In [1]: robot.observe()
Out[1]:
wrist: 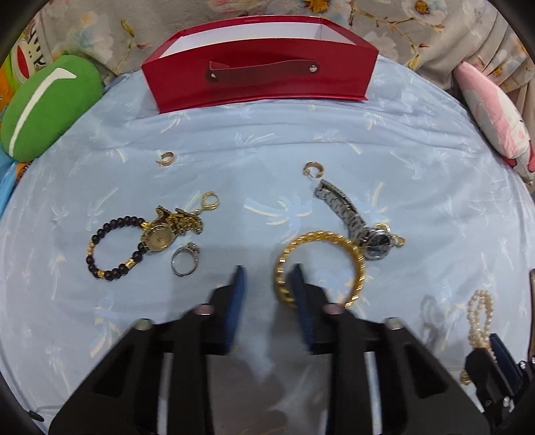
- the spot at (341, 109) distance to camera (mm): 238
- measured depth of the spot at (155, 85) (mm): 206
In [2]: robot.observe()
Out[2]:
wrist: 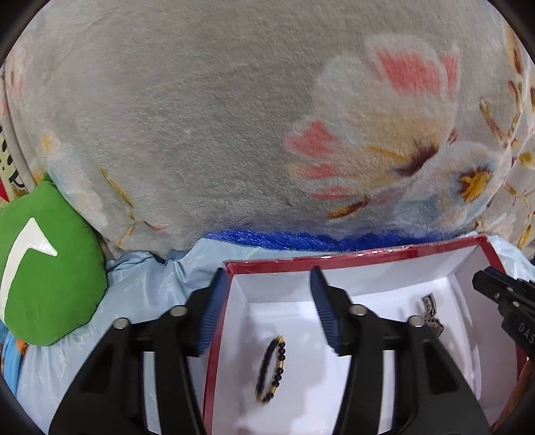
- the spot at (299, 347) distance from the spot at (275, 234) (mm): 148
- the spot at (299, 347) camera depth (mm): 194
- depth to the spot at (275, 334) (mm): 210
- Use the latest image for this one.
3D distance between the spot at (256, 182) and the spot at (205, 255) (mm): 116
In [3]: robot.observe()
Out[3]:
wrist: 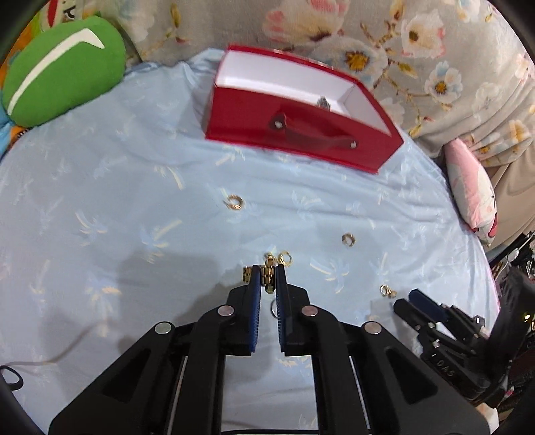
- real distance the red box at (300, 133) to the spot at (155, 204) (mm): 193
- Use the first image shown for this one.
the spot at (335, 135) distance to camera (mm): 209
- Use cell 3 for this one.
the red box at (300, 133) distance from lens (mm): 245
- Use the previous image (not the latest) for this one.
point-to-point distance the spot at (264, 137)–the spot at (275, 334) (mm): 208
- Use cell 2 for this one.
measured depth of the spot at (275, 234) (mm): 275
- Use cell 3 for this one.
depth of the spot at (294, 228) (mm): 230
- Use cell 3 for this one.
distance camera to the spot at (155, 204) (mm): 193
